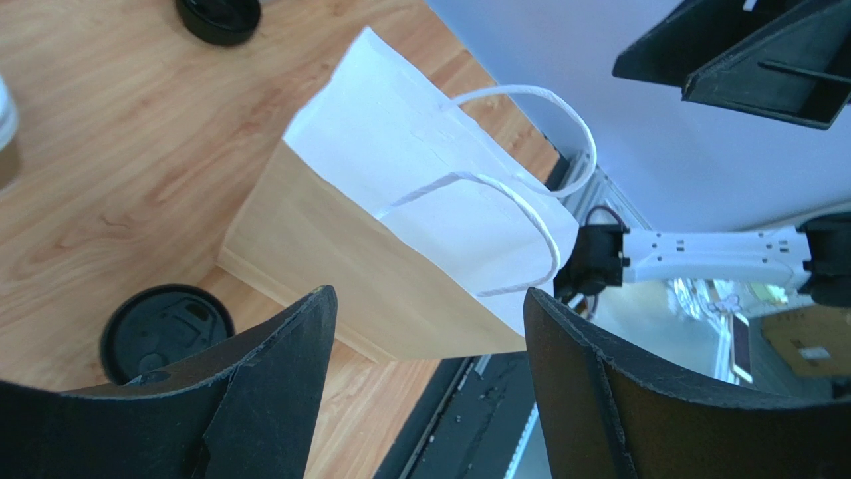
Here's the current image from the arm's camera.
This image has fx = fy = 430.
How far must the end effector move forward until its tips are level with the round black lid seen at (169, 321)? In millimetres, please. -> 77 mm
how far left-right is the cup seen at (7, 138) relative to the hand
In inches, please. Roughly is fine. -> left by 12 in
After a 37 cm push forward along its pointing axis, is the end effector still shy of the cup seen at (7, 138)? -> nope
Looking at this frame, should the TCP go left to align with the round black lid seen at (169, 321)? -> yep
